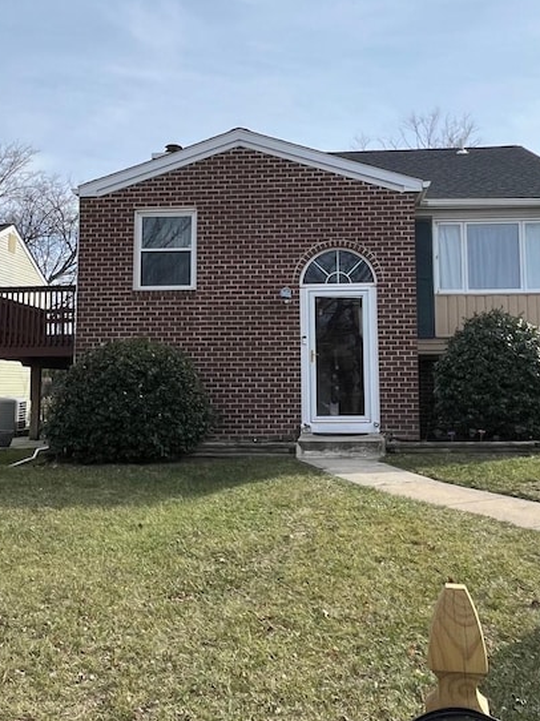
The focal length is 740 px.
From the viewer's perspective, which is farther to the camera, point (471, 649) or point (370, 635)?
point (370, 635)

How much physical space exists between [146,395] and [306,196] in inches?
167

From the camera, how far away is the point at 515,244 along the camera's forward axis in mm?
13514

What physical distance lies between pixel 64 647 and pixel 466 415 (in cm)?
849

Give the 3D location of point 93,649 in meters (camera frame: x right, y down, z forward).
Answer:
(-0.93, 1.51, 3.98)

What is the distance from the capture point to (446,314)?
1339 cm

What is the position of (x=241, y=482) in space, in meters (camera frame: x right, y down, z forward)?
(-0.34, 1.42, 8.81)

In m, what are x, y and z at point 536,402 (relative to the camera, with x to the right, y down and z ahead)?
(3.92, 0.60, 10.98)

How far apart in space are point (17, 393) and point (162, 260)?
12677 mm

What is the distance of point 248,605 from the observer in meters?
4.63

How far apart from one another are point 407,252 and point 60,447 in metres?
6.10

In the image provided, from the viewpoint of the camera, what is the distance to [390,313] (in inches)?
460

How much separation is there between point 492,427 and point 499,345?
1256 millimetres

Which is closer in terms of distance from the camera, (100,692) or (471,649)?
(471,649)

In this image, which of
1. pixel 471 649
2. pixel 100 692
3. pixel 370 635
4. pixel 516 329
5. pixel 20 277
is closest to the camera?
pixel 471 649

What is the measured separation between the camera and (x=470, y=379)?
11276mm

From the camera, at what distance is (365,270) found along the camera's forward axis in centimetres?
1185

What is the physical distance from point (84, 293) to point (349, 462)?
5.14 m

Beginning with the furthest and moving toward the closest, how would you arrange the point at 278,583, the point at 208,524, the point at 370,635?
the point at 208,524 → the point at 278,583 → the point at 370,635

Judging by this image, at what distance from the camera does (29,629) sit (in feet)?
13.9

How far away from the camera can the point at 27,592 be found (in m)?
4.81

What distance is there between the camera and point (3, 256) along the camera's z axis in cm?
2155

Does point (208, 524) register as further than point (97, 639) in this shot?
Yes
